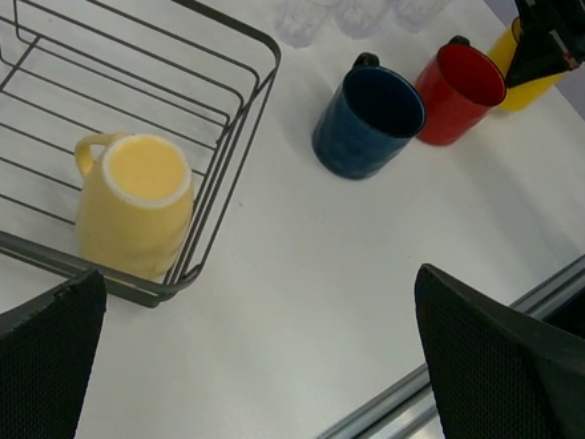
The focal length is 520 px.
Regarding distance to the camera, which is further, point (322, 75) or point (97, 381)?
point (322, 75)

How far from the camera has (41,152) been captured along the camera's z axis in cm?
43.1

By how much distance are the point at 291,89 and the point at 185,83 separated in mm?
121

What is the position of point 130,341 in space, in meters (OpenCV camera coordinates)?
(-0.125, 0.094, 0.395)

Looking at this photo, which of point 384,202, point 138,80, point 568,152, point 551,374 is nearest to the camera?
point 551,374

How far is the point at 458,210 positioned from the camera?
589 mm

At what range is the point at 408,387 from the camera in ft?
1.531

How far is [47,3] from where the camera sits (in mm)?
511

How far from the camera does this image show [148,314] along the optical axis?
409 millimetres

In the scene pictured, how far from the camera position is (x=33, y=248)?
322 mm

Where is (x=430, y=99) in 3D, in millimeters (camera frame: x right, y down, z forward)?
(149, -131, 575)

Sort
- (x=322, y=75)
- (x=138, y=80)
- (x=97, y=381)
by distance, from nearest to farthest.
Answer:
(x=97, y=381), (x=138, y=80), (x=322, y=75)

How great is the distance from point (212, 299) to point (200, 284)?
0.055ft

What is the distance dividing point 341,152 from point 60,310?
42.3 centimetres

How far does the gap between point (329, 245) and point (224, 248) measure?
0.342 feet

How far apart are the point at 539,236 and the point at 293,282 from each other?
0.323 meters

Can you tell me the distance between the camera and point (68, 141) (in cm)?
44.4

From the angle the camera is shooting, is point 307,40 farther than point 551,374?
Yes

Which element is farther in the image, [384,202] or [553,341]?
[384,202]

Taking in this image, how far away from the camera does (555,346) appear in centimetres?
9.0

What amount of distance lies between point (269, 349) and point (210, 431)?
81mm

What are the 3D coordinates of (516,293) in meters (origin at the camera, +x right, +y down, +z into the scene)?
(0.236, 0.078, 0.564)

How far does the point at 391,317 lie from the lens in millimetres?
493
